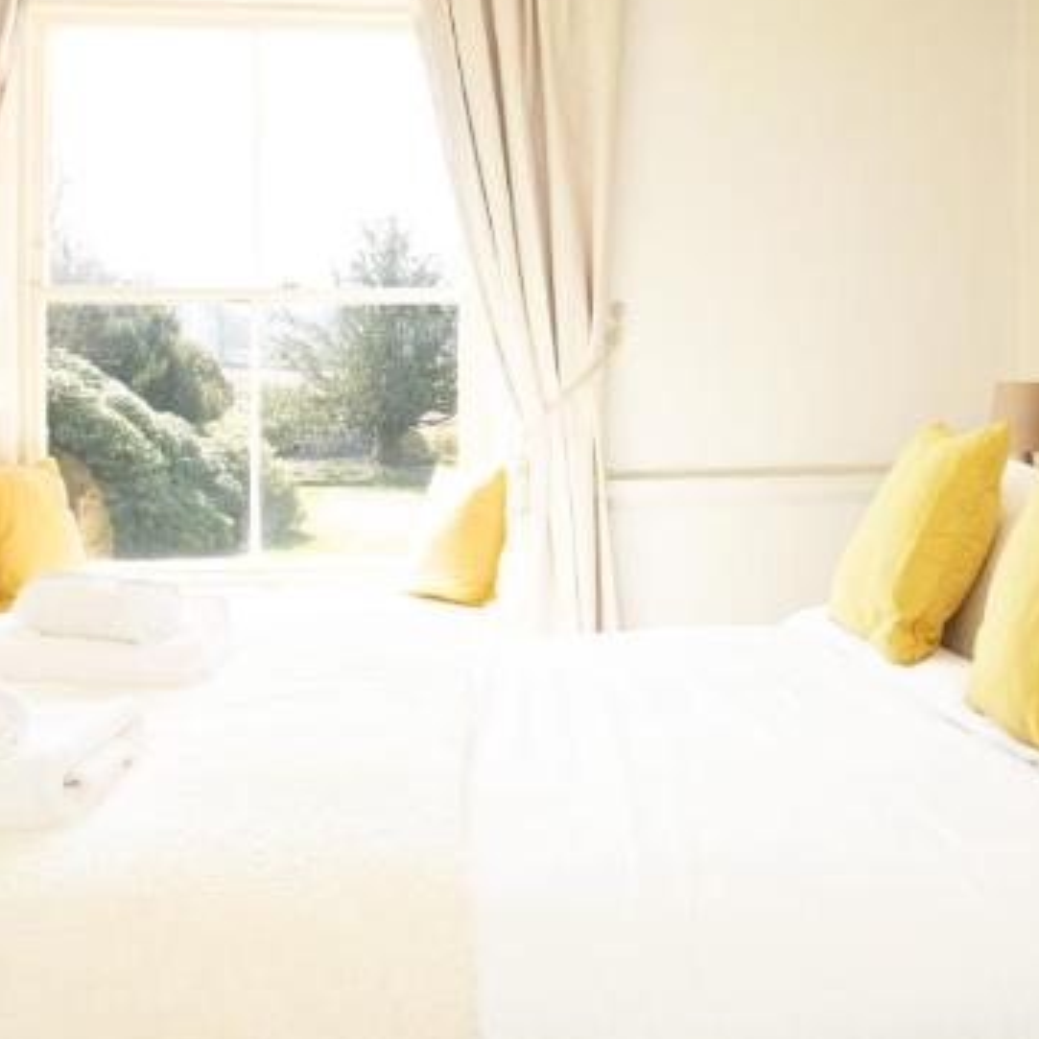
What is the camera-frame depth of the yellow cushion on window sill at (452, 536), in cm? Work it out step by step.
Opposite edges: (493, 464), (463, 606)
Actual size across the view ≈ 39.7 cm
Apparent size = √((493 - 463)² + (606 - 464)²) = 145 px
Focal length ≈ 1350 px
Distance = focal length × actual size / apparent size = 1350 × 39.7 / 145 = 369.6 cm
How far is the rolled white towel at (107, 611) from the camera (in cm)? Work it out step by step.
Opposite edges: (16, 596), (181, 615)
Actual size across the view ≈ 28.3 cm
Apparent size = √((181 - 16)² + (615 - 596)²) = 166 px
Distance = focal length × actual size / apparent size = 1350 × 28.3 / 166 = 230.2 cm
